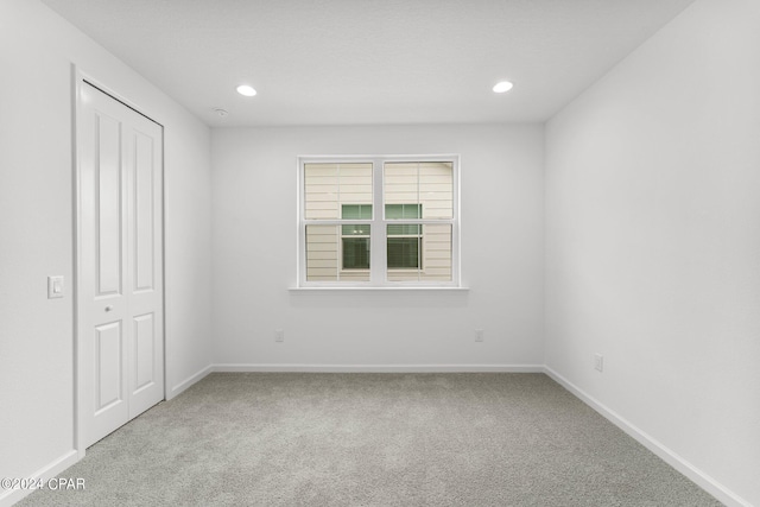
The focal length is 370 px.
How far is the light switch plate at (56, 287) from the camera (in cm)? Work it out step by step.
Endpoints: (55, 275), (55, 298)
True size ≈ 12.8 cm
Apparent size = 298 − 275 = 23 px
Distance = focal length × true size ÷ apparent size = 370 × 12.8 ÷ 23 = 205.9 cm
